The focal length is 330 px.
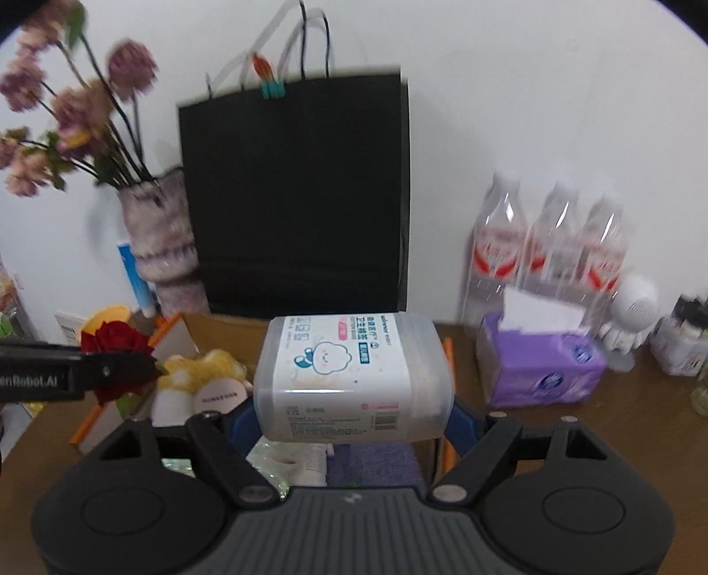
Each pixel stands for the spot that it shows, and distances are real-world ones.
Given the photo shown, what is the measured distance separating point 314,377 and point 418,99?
0.356 m

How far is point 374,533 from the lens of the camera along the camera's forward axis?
46mm

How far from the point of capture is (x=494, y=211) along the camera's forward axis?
0.337m

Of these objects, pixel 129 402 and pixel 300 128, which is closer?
pixel 300 128

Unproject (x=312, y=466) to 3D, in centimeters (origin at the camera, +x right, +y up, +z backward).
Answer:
(-3.4, -12.2, -25.2)

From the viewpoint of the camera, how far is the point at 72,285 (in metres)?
0.719

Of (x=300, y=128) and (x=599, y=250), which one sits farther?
(x=599, y=250)

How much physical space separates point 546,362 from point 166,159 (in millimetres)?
608

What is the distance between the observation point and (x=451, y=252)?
0.423m

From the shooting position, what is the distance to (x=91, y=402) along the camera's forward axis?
0.342 metres

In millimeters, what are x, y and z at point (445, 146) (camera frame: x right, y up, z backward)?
(110, 208, -344)

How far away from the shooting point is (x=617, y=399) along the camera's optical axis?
1.032 ft

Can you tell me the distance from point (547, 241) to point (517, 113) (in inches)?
6.25

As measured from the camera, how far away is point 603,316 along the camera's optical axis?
1.191 feet

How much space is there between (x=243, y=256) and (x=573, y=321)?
1.280 feet

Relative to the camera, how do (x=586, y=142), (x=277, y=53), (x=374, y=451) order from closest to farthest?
(x=374, y=451)
(x=586, y=142)
(x=277, y=53)

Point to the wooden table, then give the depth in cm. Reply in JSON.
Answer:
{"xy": [620, 424], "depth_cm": 28.3}

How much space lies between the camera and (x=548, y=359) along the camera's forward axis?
295 mm

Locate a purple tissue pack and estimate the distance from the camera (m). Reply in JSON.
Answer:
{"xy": [540, 358], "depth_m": 0.297}
